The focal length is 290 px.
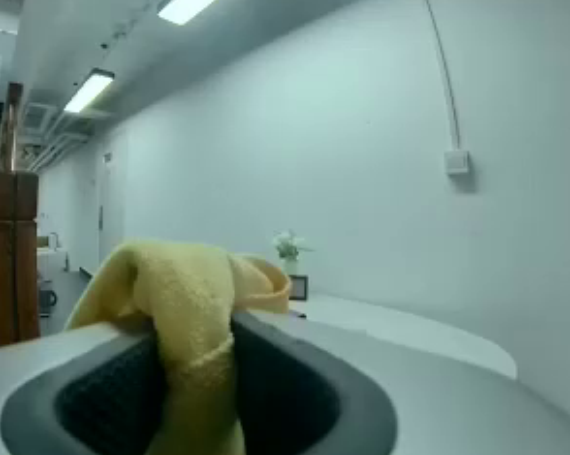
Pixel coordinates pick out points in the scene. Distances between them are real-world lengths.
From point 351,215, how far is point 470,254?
52.3 centimetres

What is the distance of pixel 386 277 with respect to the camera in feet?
4.34

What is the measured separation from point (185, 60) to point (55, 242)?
16.663ft

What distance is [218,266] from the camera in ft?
0.33

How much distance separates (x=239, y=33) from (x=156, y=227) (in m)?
1.78

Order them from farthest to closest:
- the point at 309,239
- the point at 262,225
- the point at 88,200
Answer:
the point at 88,200
the point at 262,225
the point at 309,239

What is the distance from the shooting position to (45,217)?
5042mm

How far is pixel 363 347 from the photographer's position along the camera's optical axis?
0.09 metres

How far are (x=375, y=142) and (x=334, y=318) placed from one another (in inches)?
30.31

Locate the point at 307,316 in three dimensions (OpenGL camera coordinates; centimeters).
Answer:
(9.6, -35.9, -121.2)

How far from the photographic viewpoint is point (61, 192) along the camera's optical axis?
458.6 cm

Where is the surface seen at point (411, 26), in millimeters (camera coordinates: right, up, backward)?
(622, 860, -1128)

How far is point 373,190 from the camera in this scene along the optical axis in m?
1.33

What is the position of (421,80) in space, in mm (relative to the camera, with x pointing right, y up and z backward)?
(614, 596, -1151)

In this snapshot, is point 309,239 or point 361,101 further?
point 309,239

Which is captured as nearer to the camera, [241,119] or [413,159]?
[413,159]

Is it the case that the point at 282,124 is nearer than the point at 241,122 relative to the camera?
Yes

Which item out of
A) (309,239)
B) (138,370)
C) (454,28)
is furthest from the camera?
(309,239)

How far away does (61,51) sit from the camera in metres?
1.76

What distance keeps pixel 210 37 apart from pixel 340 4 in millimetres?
1123

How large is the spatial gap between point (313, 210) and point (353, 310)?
1.710 ft

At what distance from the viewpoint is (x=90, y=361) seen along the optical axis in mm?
61

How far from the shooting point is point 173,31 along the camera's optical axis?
1.89 m
